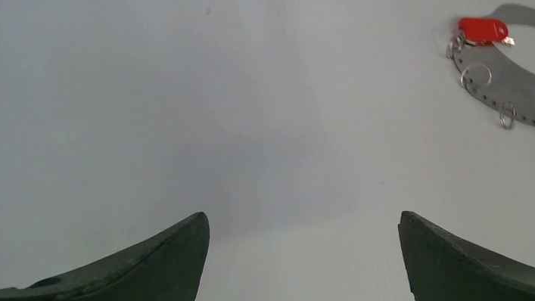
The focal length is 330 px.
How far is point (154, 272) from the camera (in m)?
0.096
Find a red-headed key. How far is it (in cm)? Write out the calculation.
Pixel: (485, 30)
Opposite edges: (485, 17), (485, 45)
Span in the image = 45 − 17 = 28 px
Physical span ≈ 2.4 cm
Depth = focal length × physical span / span in the image = 330 × 2.4 / 28 = 28.3 cm
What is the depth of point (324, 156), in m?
0.247
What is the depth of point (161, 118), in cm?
23.7
